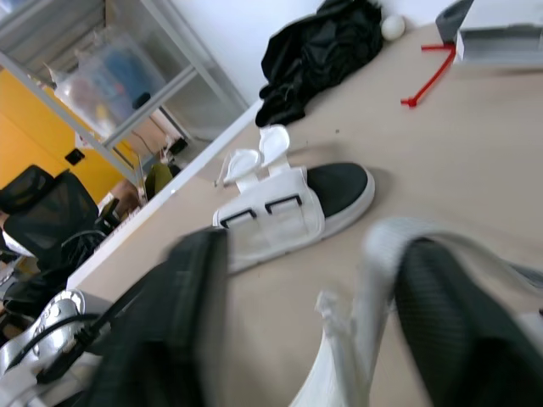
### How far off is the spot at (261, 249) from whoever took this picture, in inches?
Close to 13.3 inches.

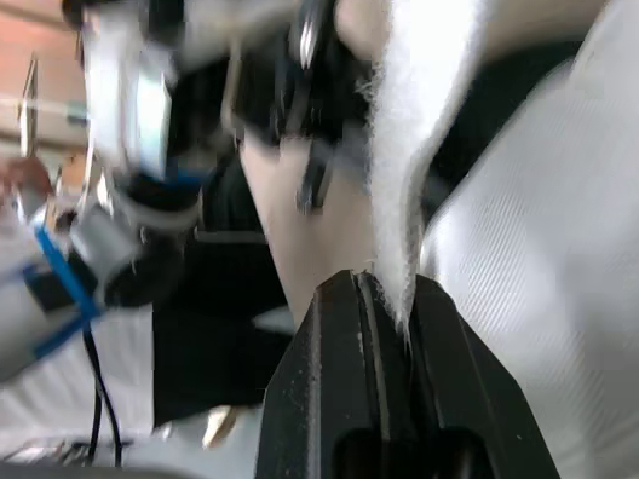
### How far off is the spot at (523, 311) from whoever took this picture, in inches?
Close to 6.0 inches.

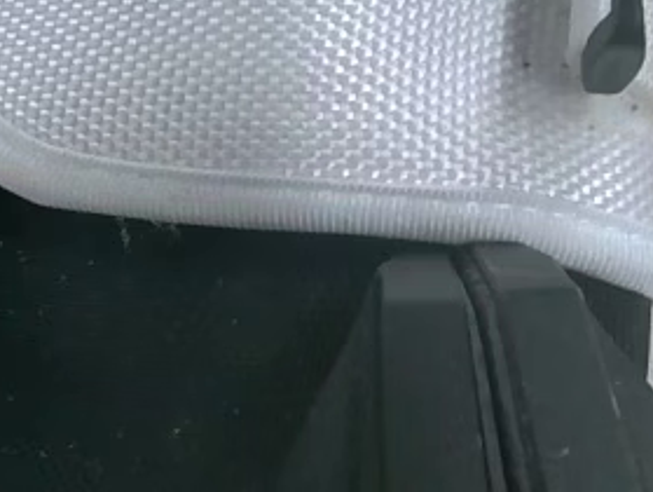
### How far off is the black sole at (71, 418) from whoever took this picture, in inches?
Close to 4.2 inches.

